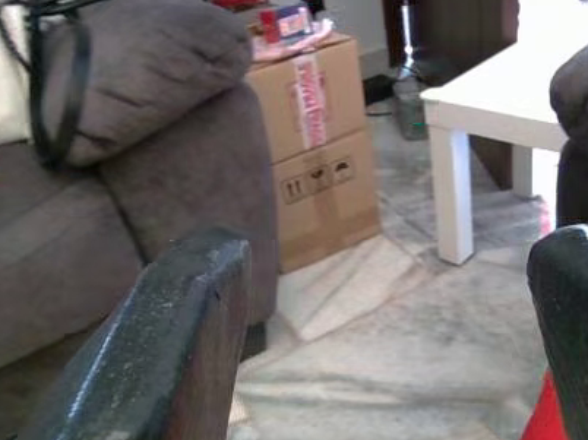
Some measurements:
Point column 458, row 193 has a depth from the camera of 984 millimetres.
Point column 348, row 309 has a depth from the camera of 1036 millimetres.
Point column 426, row 301 has a depth from the camera of 1013 millimetres.
Point column 414, row 234 has a depth from the camera of 1175 millimetres.
Point column 283, row 195 has a depth from the camera of 1070 millimetres.
